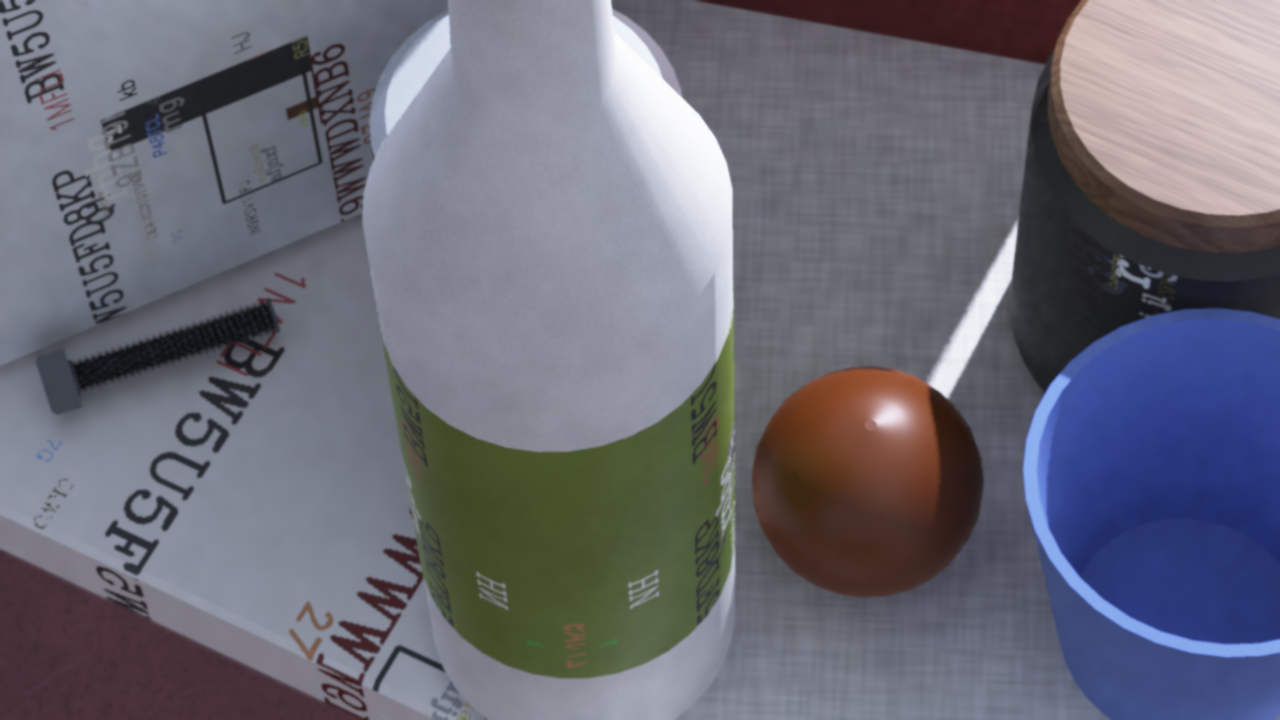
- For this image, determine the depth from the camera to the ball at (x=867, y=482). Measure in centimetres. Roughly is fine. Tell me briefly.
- About 85 centimetres.
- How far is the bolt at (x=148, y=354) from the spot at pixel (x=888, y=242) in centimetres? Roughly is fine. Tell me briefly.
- Best guess: 20 centimetres.
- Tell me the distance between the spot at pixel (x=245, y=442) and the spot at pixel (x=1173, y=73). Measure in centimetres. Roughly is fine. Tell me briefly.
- The distance is about 26 centimetres.
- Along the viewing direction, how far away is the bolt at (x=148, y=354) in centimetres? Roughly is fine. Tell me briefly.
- 93 centimetres from the camera.
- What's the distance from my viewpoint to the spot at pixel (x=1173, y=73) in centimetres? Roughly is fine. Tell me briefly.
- Somewhere near 84 centimetres.
